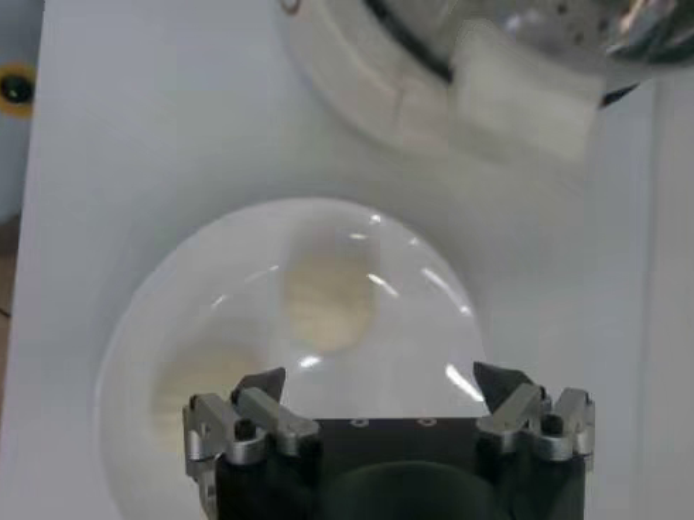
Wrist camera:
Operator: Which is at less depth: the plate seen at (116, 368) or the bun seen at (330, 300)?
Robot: The plate
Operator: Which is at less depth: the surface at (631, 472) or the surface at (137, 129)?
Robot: The surface at (137, 129)
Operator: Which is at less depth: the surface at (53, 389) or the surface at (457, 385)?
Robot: The surface at (53, 389)
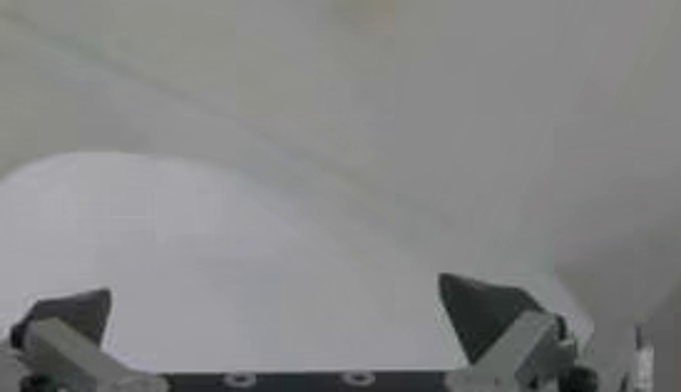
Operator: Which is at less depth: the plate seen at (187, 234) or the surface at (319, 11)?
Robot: The plate seen at (187, 234)
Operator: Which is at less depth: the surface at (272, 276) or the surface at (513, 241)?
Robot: The surface at (272, 276)
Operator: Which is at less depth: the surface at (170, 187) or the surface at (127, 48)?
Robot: The surface at (170, 187)
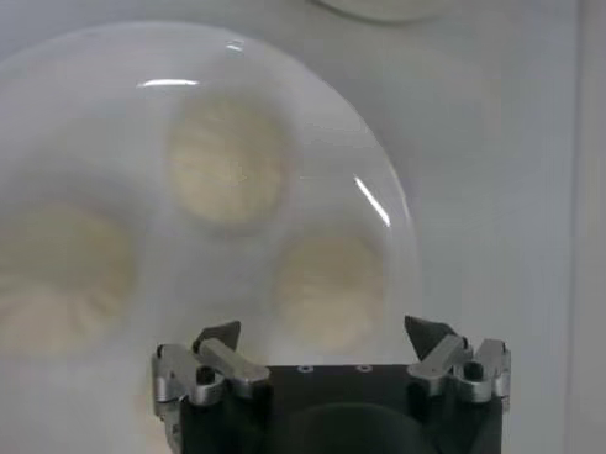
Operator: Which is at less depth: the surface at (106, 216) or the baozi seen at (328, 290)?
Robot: The surface at (106, 216)
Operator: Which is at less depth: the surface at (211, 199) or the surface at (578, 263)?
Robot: The surface at (211, 199)
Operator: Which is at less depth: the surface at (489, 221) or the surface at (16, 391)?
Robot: The surface at (16, 391)
